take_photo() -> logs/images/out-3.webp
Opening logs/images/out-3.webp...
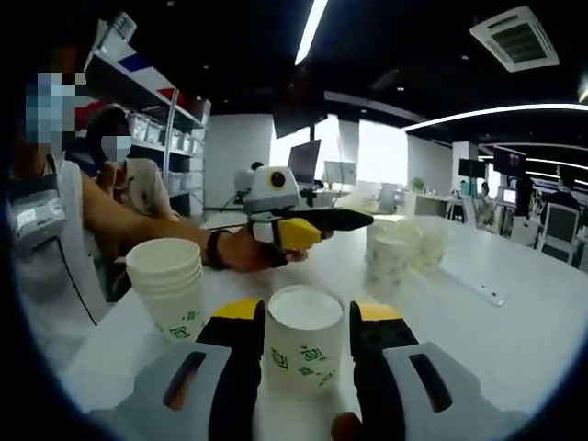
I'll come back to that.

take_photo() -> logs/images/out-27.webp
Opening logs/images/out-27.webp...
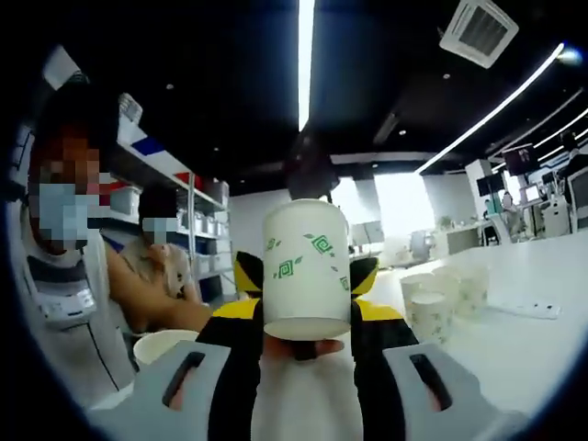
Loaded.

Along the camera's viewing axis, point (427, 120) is 291.5 centimeters out.
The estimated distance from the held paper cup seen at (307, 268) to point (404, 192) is 565.2 centimeters.
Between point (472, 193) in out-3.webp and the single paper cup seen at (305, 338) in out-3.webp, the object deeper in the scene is point (472, 193) in out-3.webp.
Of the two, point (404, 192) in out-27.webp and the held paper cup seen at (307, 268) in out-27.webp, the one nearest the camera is the held paper cup seen at (307, 268) in out-27.webp.
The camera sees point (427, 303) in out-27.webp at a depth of 18.5 centimeters.
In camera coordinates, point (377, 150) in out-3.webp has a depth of 453.5 centimeters.
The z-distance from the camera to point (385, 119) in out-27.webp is 300.1 centimeters.
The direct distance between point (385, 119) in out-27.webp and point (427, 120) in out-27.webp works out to 94.1 centimeters.
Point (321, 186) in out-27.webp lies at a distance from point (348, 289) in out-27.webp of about 81.2 centimeters.
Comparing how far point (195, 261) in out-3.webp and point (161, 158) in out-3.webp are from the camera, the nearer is point (195, 261) in out-3.webp.
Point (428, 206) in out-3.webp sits 338.6 centimeters from the camera.
